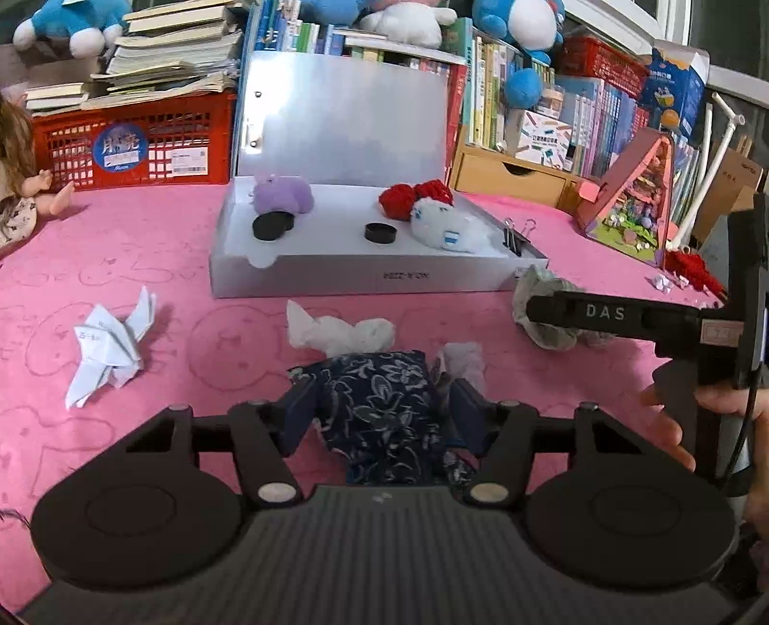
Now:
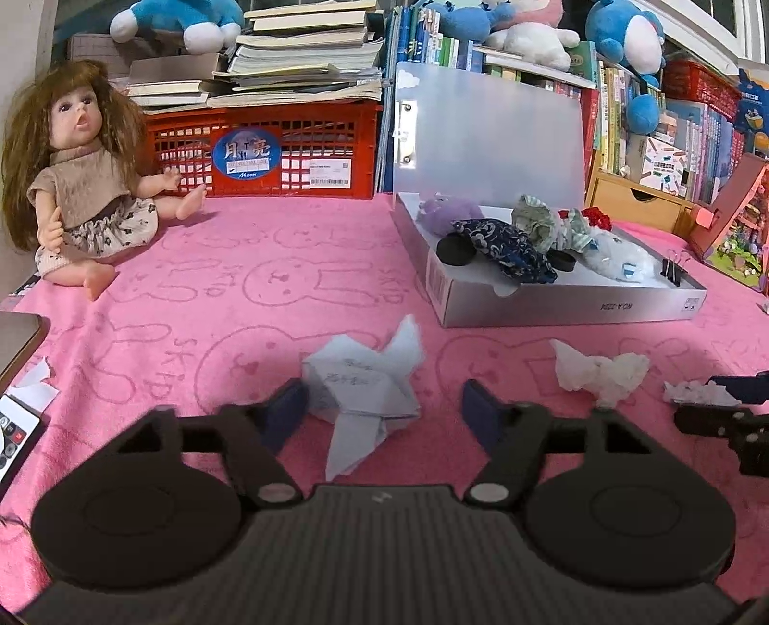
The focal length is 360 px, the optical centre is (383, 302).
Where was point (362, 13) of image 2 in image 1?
[220, 8]
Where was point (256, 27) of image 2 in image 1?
[131, 28]
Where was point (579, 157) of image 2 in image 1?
[442, 132]
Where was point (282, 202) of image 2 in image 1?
[146, 191]
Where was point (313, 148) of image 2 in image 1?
[174, 139]
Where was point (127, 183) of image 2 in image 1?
[12, 185]
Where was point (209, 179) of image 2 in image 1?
[90, 173]
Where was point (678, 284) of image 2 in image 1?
[519, 254]
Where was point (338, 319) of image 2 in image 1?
[135, 294]
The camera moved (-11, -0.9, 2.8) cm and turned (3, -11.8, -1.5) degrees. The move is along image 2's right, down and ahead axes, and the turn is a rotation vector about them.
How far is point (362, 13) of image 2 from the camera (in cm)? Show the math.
In image 1: (220, 8)
Lens distortion: too large to triangulate
Estimated depth ≈ 35.8 cm
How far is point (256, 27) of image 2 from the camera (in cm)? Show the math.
In image 1: (131, 28)
Lens distortion: too large to triangulate
Estimated depth ≈ 36.6 cm
